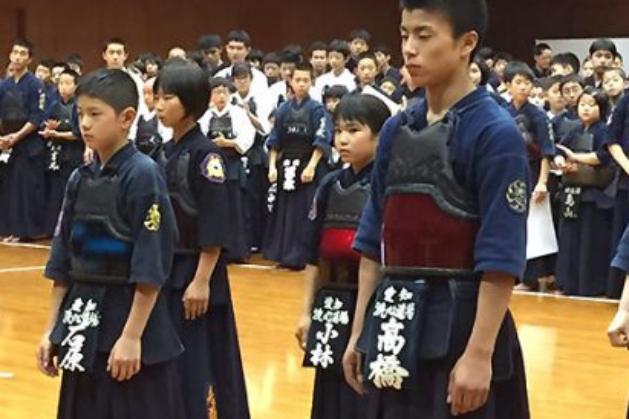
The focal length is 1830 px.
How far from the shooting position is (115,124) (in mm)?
6673

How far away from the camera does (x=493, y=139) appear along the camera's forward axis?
18.2ft

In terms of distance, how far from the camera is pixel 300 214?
53.6 ft

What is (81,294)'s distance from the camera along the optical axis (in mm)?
6745

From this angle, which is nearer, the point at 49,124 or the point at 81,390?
the point at 81,390

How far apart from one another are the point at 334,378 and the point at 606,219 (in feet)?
25.3

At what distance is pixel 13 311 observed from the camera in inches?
539

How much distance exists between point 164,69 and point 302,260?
28.8 ft

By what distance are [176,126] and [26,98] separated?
36.0 feet

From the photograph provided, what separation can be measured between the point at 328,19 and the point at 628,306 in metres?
26.6

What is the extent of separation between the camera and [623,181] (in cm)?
1460

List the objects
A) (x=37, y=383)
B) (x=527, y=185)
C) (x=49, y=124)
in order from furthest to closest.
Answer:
1. (x=49, y=124)
2. (x=37, y=383)
3. (x=527, y=185)

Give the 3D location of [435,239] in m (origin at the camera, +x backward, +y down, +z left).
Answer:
(-5.61, 0.09, -0.37)

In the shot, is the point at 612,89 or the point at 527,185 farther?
the point at 612,89

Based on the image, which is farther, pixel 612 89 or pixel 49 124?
pixel 49 124

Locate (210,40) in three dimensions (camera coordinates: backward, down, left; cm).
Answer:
(-1814, -166, 103)

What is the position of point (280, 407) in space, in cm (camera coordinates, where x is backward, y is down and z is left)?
(-1017, 110, 19)

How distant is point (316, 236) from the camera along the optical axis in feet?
25.0

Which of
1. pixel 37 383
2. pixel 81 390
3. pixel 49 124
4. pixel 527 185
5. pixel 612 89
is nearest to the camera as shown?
pixel 527 185

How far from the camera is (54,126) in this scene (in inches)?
703

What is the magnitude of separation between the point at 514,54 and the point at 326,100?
17.4 metres

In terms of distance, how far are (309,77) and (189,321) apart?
7.88 meters

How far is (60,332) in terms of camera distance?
668 cm
